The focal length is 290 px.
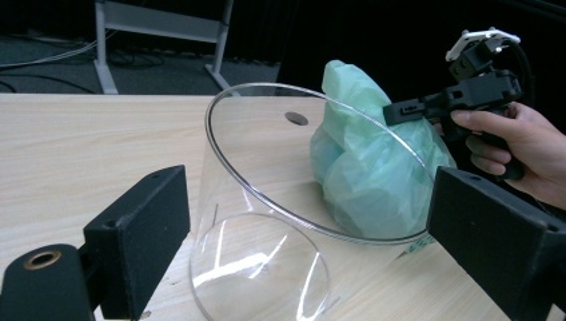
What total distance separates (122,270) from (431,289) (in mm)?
363

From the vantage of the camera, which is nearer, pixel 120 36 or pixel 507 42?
pixel 507 42

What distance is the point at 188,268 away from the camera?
263 millimetres

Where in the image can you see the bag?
(370,166)

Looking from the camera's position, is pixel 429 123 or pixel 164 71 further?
pixel 164 71

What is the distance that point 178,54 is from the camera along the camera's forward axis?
2288 millimetres

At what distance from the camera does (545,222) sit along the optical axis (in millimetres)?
62

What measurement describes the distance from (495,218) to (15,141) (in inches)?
16.49

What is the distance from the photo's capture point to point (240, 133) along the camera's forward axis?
0.675 feet

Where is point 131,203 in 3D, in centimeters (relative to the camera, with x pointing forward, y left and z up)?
(7.0, 3.7, -1.0)

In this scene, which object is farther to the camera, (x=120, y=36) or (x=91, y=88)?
(x=120, y=36)

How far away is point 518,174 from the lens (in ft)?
0.97

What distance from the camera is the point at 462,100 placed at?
30.3 cm

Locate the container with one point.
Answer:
(267,201)

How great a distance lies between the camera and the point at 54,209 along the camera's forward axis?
0.867 feet

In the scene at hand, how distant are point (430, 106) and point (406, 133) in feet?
0.13

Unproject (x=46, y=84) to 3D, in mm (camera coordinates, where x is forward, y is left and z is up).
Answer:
(1483, 1224, 391)

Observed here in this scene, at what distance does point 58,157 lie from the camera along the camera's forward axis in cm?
31.2

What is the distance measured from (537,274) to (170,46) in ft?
8.33
